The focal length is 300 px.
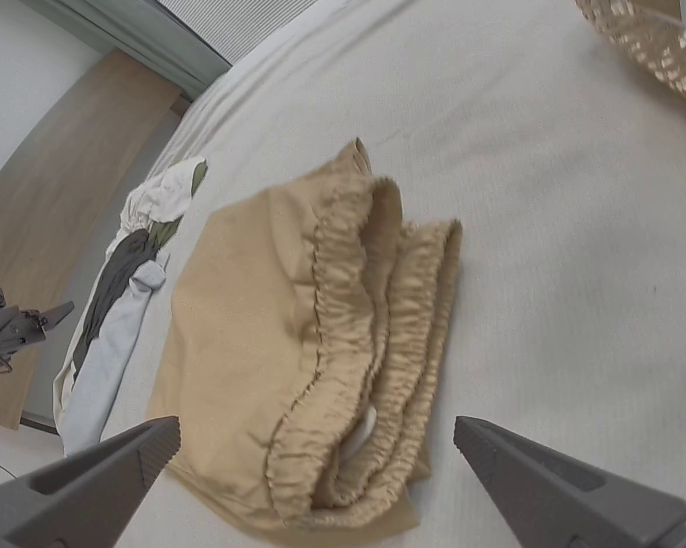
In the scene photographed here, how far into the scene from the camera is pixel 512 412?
4.09 inches

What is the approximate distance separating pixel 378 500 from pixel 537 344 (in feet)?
0.287

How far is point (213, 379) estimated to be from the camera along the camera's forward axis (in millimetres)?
150

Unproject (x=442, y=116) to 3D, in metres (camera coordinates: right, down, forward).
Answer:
(0.073, -0.112, 0.196)

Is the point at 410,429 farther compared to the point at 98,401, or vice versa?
the point at 98,401

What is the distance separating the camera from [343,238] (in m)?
0.130

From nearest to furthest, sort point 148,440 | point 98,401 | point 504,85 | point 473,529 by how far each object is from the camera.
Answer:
1. point 148,440
2. point 473,529
3. point 504,85
4. point 98,401

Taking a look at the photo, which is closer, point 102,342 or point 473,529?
point 473,529

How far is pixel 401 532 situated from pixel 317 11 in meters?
1.004

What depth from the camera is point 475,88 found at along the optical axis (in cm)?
18.8

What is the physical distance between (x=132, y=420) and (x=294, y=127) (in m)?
0.412

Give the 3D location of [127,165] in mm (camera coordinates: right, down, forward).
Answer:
(-819, -418, 938)

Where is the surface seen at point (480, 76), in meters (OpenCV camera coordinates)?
(0.105, -0.146, 0.190)

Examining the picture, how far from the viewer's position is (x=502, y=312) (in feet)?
0.406

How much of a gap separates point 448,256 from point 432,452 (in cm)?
8.7

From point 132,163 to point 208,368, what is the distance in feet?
4.042

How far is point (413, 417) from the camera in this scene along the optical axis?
0.117 metres

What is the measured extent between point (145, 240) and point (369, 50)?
505 mm

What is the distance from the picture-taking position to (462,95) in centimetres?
19.4

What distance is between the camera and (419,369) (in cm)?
12.1

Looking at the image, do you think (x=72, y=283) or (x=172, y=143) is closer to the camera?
(x=72, y=283)

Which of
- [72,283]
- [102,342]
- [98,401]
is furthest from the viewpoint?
[72,283]

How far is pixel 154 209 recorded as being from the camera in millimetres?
527
